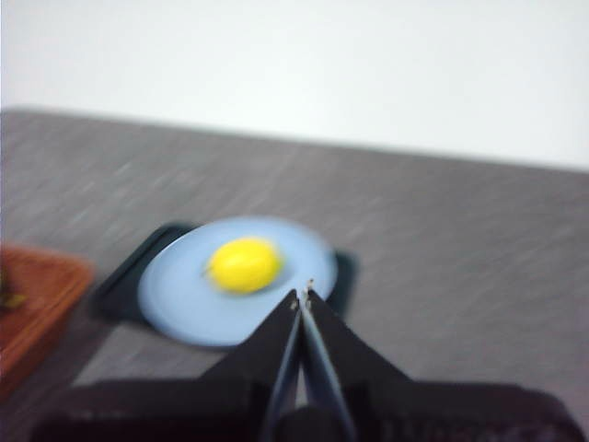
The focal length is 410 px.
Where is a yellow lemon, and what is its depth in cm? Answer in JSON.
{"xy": [244, 264], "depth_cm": 43.0}
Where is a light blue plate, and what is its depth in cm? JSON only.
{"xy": [180, 303], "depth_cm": 44.4}
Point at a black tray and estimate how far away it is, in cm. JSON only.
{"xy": [113, 303], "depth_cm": 45.0}
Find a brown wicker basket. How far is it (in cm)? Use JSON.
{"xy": [51, 280], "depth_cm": 42.3}
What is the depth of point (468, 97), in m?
0.722
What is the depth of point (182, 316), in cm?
42.8
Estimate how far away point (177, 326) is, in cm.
40.6
